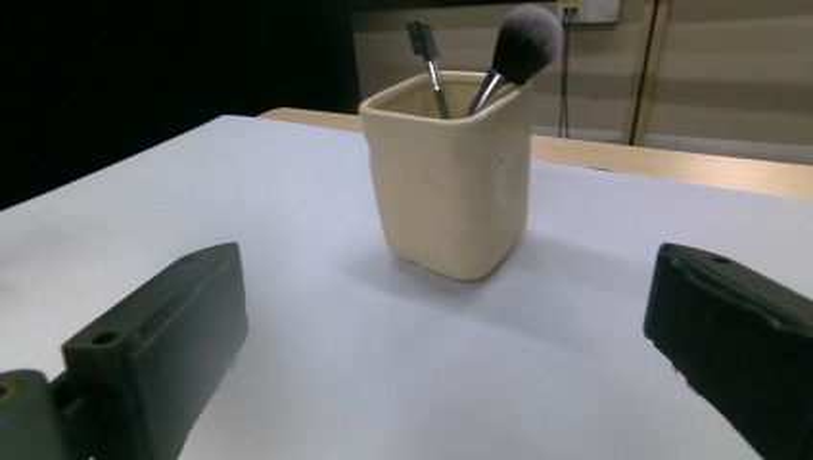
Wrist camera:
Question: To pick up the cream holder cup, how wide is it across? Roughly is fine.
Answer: 4 in

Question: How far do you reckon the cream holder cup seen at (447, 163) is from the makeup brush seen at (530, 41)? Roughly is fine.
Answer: 3 in

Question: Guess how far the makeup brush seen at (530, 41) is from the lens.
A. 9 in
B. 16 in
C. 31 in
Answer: A.

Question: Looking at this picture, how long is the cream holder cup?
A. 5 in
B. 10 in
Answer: A.

